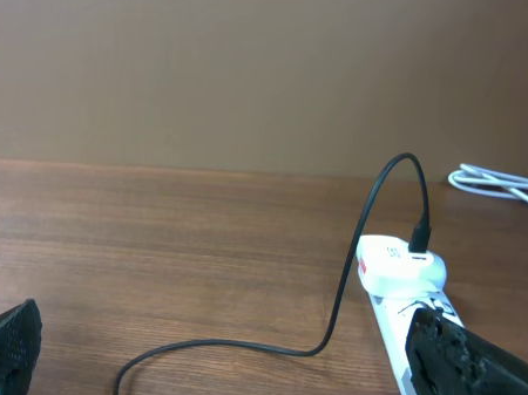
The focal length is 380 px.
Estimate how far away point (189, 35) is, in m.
0.557
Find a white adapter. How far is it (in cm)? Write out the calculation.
Pixel: (401, 274)
Edge pixels: (377, 320), (444, 296)
Size in the image = sqrt((444 - 377)**2 + (320 - 296)**2) = 71 px
Physical size ~ 6.4 cm
Distance = focal length * physical size / size in the image = 380 * 6.4 / 71 = 34.3 cm
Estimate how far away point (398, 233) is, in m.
0.483
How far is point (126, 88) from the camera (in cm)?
59.9
